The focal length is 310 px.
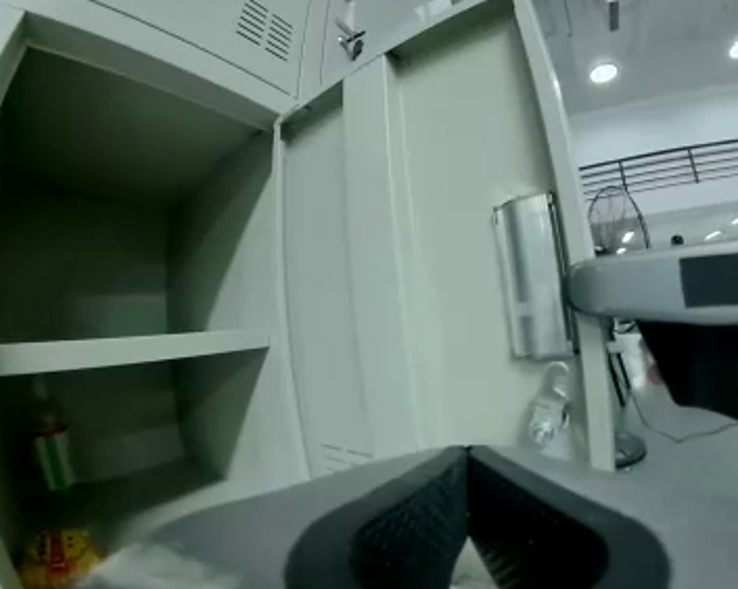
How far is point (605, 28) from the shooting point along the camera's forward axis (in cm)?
291.2

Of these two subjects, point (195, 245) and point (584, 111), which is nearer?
point (195, 245)

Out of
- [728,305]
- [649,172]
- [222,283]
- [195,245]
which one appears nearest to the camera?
[728,305]

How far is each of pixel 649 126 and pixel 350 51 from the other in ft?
22.447

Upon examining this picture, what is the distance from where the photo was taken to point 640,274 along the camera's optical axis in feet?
0.273

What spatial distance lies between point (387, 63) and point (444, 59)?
47 millimetres

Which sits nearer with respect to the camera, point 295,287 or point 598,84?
point 295,287

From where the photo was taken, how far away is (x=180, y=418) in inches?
21.12

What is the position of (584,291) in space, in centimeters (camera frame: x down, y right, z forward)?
(-0.1, 8.0, 10.0)

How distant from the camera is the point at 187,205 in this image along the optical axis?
507mm

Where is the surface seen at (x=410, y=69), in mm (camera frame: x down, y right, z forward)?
(-165, 23, 202)

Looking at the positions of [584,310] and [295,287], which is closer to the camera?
[584,310]

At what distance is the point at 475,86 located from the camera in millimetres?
167

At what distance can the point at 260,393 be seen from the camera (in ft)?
1.154

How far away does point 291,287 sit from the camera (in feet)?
0.974

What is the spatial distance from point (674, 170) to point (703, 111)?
138.4 cm

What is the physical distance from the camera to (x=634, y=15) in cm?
251.0

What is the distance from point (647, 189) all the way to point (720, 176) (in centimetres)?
146.9

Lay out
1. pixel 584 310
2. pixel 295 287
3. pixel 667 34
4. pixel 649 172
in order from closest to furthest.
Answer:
pixel 584 310 → pixel 295 287 → pixel 667 34 → pixel 649 172

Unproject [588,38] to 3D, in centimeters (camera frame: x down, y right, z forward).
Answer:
(-400.8, 308.4, 319.5)

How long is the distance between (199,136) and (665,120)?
23.585ft

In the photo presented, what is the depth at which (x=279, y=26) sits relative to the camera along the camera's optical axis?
0.972 feet

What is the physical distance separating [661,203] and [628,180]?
77.6 cm
